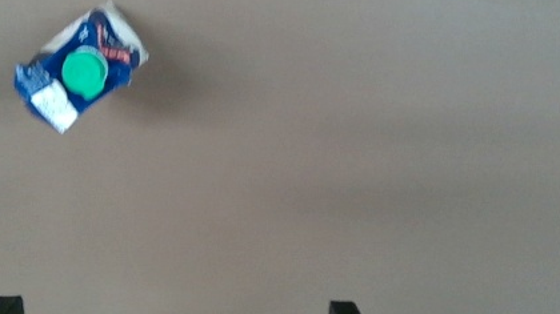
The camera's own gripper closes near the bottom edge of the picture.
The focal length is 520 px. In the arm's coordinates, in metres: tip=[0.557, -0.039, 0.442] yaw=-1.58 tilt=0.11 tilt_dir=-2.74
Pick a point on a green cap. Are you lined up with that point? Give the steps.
Green cap: pixel (86, 67)
Where the gripper would land: (185, 96)
Error right in the image ≈ -0.074 m
Error up in the image ≈ 0.055 m
Image right, in the arm's axes = (cos(yaw), sin(yaw)) = (cos(-1.58), sin(-1.58)) = (-0.009, -1.000)
Image up, in the arm's axes = (-sin(yaw), cos(yaw)) = (1.000, -0.009)
Move = error right · image right + error up · image up = -0.074 · (-0.009, -1.000) + 0.055 · (1.000, -0.009) = (0.056, 0.074) m
Goal = tip + move = (0.557, -0.039) + (0.056, 0.074) = (0.613, 0.035) m
Length of the move = √(0.056² + 0.074²) = 0.093 m
Lined up (within 0.02 m)? 0.093 ≥ 0.02, so no
